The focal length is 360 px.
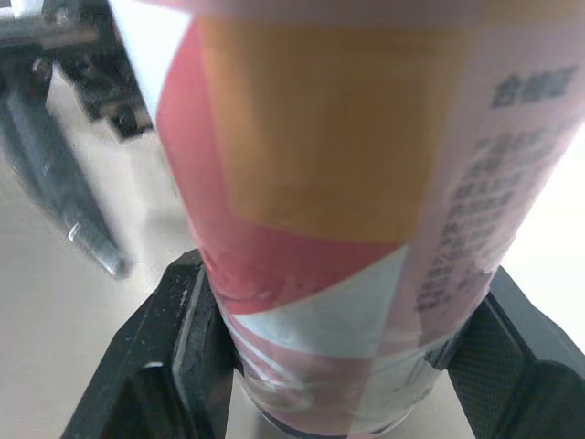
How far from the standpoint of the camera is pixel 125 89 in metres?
0.125

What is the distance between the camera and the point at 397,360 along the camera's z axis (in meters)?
0.058

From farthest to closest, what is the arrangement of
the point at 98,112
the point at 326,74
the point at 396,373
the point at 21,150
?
the point at 98,112 > the point at 21,150 > the point at 396,373 > the point at 326,74

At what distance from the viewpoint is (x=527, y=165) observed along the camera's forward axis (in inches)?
1.97

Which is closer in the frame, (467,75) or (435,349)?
(467,75)

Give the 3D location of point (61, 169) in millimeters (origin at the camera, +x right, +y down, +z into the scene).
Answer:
(-59, -13, 90)

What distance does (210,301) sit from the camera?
0.064 metres

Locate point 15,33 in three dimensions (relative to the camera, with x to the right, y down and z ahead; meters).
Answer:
(-0.073, -0.049, 0.094)

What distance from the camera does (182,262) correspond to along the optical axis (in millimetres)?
72

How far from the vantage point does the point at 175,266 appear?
71mm

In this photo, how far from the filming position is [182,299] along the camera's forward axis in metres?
0.064

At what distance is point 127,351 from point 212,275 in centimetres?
1.8

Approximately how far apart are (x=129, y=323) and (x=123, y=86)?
96 millimetres

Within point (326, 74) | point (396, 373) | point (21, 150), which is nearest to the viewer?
point (326, 74)

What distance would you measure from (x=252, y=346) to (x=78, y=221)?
55 millimetres

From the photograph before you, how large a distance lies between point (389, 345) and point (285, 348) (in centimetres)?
1.6

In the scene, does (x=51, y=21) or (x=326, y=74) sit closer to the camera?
(x=326, y=74)

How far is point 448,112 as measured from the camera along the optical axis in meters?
0.042

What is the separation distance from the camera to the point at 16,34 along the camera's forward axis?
0.309 feet

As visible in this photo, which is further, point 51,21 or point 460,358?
point 51,21

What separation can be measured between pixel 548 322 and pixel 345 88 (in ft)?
0.175

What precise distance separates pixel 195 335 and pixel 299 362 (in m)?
0.018

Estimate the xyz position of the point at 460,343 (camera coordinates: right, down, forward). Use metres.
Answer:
(0.031, 0.023, 0.068)
